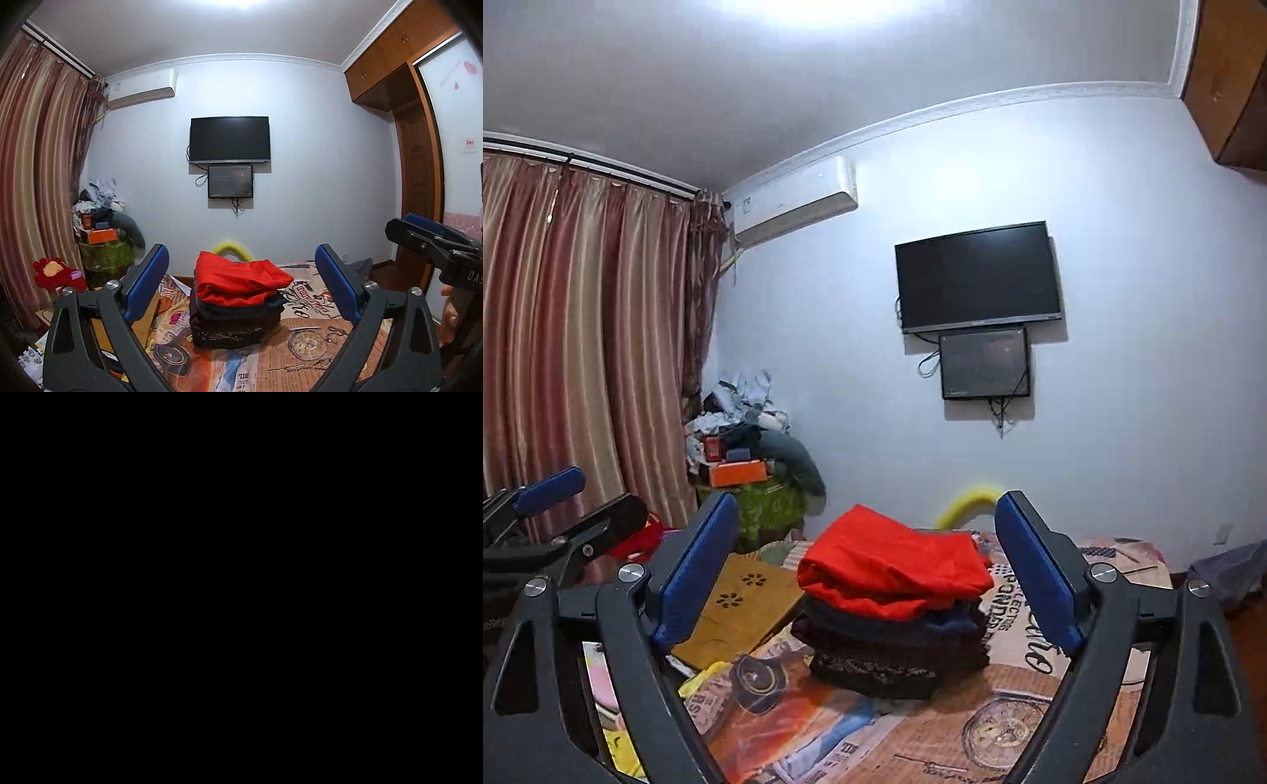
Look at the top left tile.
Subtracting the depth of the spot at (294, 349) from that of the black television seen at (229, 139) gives four feet.
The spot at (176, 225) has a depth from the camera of five feet.
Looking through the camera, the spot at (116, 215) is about four feet away.
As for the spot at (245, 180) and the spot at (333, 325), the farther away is the spot at (245, 180).
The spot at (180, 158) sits five feet from the camera.
